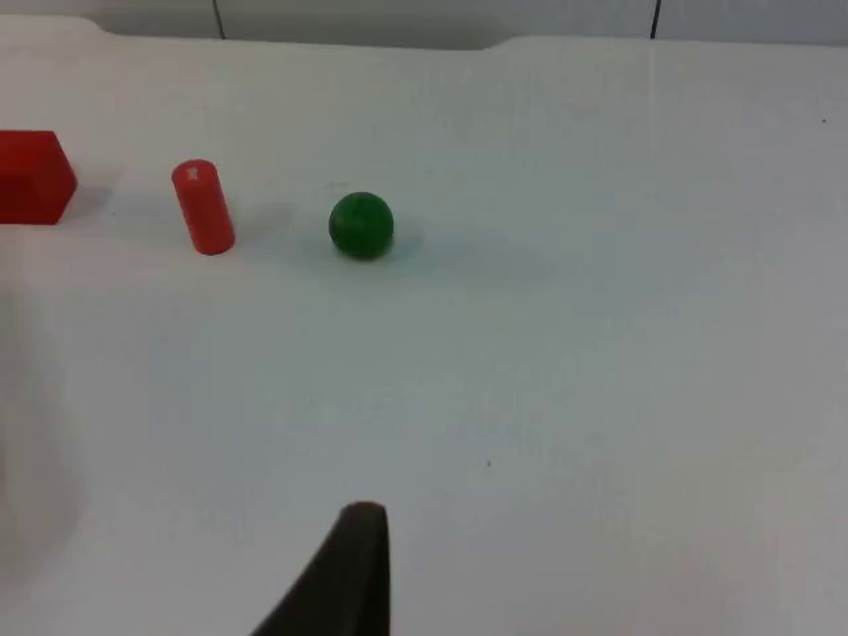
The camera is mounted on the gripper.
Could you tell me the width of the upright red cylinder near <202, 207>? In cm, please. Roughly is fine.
3 centimeters

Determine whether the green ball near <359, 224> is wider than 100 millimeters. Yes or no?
No.

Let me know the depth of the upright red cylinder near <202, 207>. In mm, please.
529 millimeters from the camera.

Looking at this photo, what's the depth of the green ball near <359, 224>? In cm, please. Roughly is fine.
53 centimeters, roughly.

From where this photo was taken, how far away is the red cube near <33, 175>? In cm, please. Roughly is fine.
It's roughly 56 centimeters from the lens.

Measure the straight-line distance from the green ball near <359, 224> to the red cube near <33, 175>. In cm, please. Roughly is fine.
About 23 centimeters.

